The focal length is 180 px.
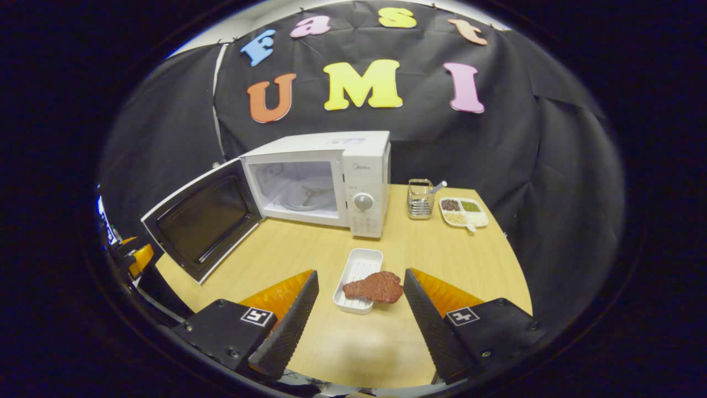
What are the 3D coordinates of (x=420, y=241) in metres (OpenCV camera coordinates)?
(0.165, 0.110, 0.430)

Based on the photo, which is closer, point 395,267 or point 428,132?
point 395,267

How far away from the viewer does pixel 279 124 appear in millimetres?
765

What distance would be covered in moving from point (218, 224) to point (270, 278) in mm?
225

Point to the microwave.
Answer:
(326,176)

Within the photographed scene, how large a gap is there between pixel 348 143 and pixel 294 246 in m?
0.319

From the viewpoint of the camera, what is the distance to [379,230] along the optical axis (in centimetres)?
41.7

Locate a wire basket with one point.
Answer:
(421, 199)

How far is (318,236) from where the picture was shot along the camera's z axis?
463 mm

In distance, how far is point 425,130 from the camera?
68.5 centimetres

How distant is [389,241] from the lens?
0.438 meters

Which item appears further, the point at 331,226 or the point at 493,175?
the point at 493,175

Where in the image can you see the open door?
(201,221)

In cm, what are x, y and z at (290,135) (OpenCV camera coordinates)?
(-34.3, -40.0, 80.0)

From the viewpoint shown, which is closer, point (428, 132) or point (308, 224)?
point (308, 224)

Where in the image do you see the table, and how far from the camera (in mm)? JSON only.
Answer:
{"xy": [309, 254], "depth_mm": 403}

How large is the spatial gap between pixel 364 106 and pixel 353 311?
0.849m

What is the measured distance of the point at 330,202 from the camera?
535 mm

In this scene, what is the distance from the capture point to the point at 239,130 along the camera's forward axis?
0.812 m

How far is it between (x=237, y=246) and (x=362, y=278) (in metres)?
0.378

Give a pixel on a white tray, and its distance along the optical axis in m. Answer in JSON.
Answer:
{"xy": [362, 265], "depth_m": 0.353}

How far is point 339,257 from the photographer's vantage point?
1.294 ft

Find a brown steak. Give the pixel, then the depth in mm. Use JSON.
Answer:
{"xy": [376, 288], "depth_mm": 244}
